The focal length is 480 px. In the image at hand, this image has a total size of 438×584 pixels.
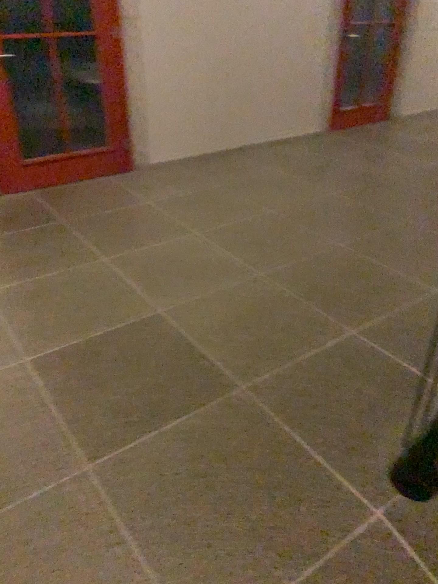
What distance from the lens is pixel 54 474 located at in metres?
1.62

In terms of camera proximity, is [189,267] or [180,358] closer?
[180,358]

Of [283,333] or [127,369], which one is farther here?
[283,333]

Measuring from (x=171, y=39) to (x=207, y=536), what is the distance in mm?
3837

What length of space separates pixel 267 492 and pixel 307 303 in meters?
1.17

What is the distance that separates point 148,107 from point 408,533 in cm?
374

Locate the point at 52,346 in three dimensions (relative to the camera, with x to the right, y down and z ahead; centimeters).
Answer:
(-75, 28, 221)

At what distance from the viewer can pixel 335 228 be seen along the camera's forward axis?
3.37 metres

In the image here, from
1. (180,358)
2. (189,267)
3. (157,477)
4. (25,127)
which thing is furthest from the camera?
(25,127)

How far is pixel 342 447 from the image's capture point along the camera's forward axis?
5.69 ft

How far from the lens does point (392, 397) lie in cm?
196

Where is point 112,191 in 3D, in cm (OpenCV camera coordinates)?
(-86, -76, 393)

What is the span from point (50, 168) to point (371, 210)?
258cm

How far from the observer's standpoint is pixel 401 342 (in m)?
2.26

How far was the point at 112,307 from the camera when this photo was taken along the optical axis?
2492 mm

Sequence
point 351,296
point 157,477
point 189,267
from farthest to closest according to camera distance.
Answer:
point 189,267 > point 351,296 > point 157,477

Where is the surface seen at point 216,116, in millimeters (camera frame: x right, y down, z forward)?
(-13, -1609, 4609)

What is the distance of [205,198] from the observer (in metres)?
3.83

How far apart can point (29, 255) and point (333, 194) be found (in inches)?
93.5

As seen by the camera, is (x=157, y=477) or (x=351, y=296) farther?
(x=351, y=296)

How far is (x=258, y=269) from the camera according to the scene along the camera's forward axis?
285cm

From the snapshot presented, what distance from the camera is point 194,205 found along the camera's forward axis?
3.70m

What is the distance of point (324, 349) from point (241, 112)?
10.6ft
